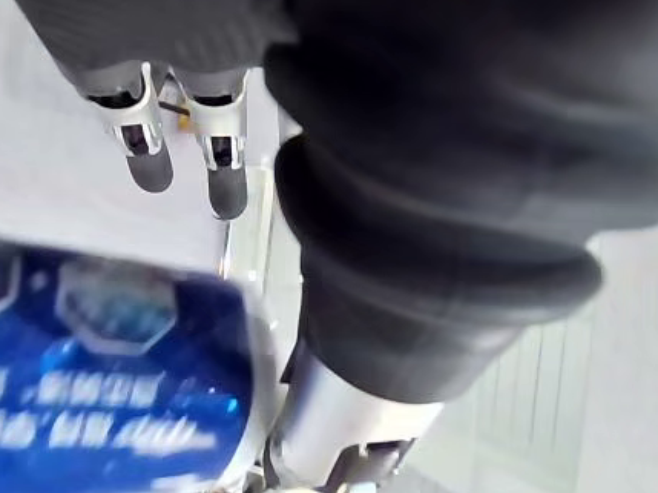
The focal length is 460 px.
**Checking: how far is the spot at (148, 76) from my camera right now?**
I'd estimate 5.5 inches.

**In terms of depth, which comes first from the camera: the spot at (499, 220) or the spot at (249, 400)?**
Going with the spot at (499, 220).

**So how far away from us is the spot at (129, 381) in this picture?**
3.4 inches, roughly.

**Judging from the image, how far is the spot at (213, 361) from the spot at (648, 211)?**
It comes to 3.2 inches.

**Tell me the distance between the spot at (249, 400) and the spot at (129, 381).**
About 1.1 inches, straight-line.

